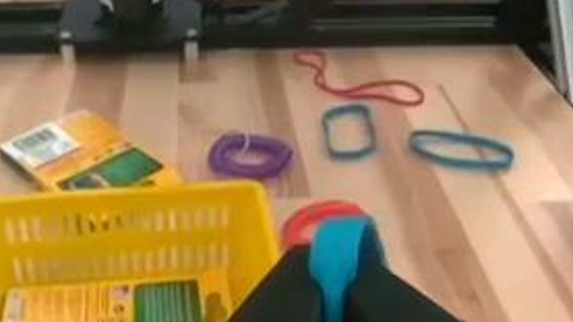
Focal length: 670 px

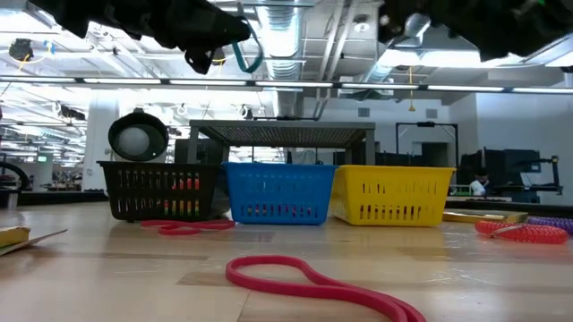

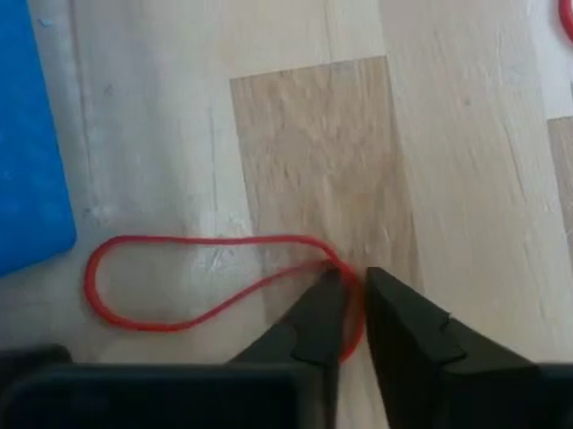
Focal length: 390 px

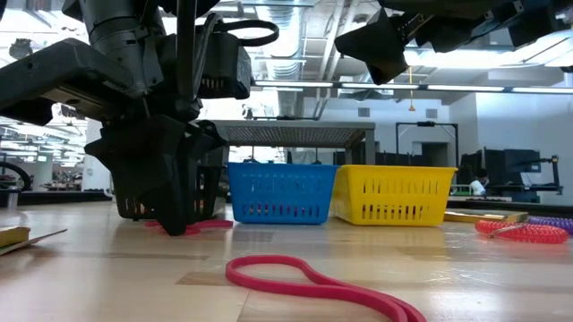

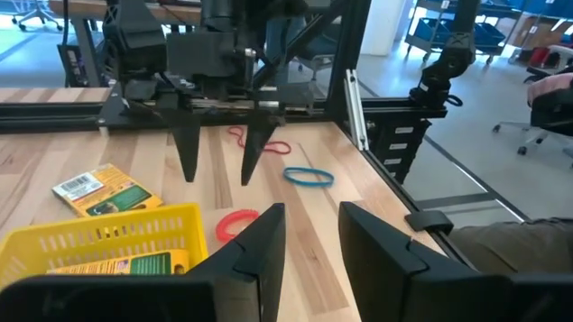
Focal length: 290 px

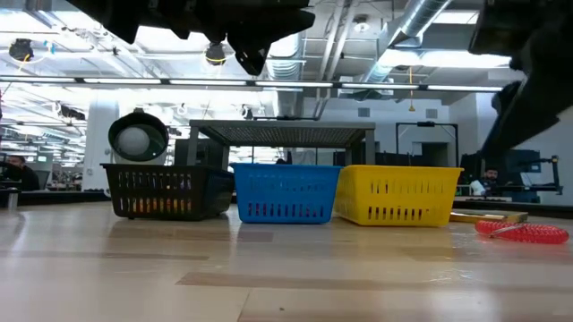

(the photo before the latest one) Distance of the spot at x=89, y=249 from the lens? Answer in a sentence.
Looking through the camera, the spot at x=89, y=249 is about 0.267 meters away.
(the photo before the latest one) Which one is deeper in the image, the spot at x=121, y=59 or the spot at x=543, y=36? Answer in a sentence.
Of the spot at x=543, y=36 and the spot at x=121, y=59, the one farther from the camera is the spot at x=543, y=36.
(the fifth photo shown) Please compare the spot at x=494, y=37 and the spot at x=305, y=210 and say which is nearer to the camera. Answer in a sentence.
Between the spot at x=494, y=37 and the spot at x=305, y=210, the lens is nearest to the spot at x=305, y=210.
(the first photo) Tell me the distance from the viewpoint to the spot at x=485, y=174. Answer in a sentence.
The z-distance from the camera to the spot at x=485, y=174 is 0.471 meters.
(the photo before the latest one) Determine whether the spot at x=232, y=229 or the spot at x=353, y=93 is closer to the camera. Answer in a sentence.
Between the spot at x=232, y=229 and the spot at x=353, y=93, the one that comes first in depth is the spot at x=232, y=229.
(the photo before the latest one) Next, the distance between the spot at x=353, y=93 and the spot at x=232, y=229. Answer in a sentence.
The distance of the spot at x=353, y=93 from the spot at x=232, y=229 is about 0.341 meters.
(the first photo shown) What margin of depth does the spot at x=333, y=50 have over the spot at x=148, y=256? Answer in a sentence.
From the viewpoint, the spot at x=333, y=50 is farther than the spot at x=148, y=256 by approximately 0.253 meters.
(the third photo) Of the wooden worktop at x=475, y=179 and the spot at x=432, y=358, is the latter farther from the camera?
no
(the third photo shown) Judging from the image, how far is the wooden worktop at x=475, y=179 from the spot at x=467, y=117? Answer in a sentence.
The wooden worktop at x=475, y=179 and the spot at x=467, y=117 sit about 0.018 meters from each other.
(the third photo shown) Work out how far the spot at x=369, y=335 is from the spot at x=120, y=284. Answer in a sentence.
The real-world distance between the spot at x=369, y=335 and the spot at x=120, y=284 is approximately 0.071 meters.
